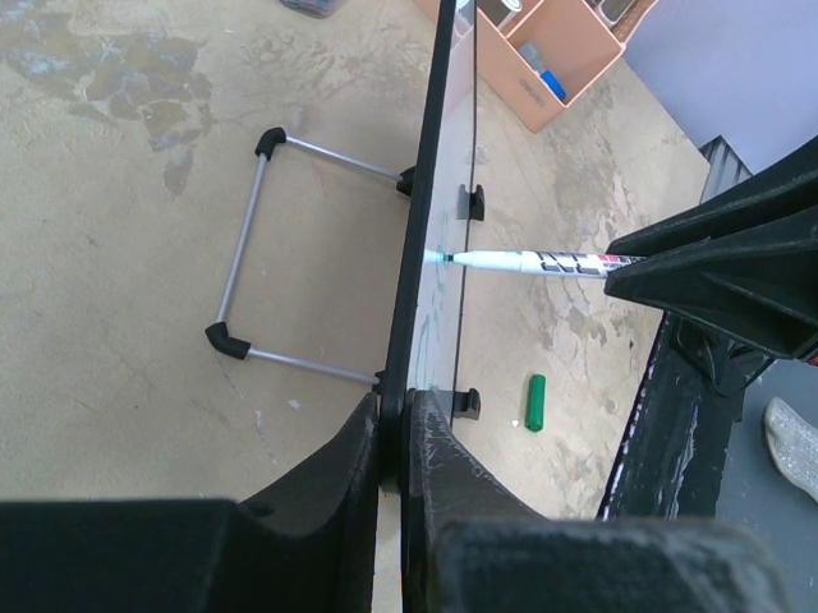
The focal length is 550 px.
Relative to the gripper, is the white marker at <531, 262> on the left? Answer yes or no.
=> no
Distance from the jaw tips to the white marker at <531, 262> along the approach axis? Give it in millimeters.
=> Something like 93 mm.
